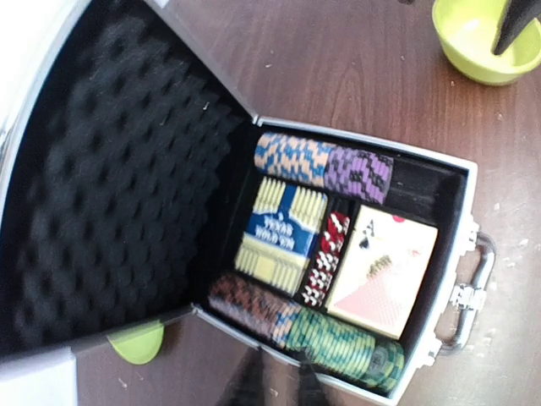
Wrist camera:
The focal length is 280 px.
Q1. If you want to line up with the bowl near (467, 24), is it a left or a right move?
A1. Looks like right.

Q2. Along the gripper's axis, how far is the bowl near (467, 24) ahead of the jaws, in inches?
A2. 8.3in along the approach axis.

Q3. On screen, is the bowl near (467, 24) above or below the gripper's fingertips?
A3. In the picture, the bowl near (467, 24) is above the gripper's fingertips.

